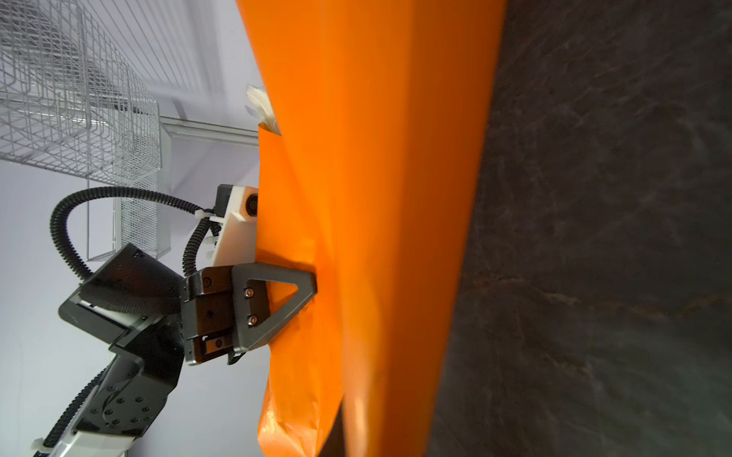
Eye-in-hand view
Query: Which is nearest the camera out of the surface at (x=668, y=111) and the surface at (x=480, y=416)? Answer in JSON.
Result: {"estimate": "surface at (x=668, y=111)"}
Query: Say which is nearer to the lens: the surface at (x=302, y=348) or the surface at (x=497, y=285). Answer in JSON.
Result: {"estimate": "surface at (x=497, y=285)"}
Query: Would the surface at (x=523, y=419) be more than 6 cm from the camera in this shot? Answer in JSON.
Result: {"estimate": true}
Query: What's the camera depth reading for the surface at (x=512, y=157)? (in centimetres) Answer in JSON.
Result: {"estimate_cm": 13.4}
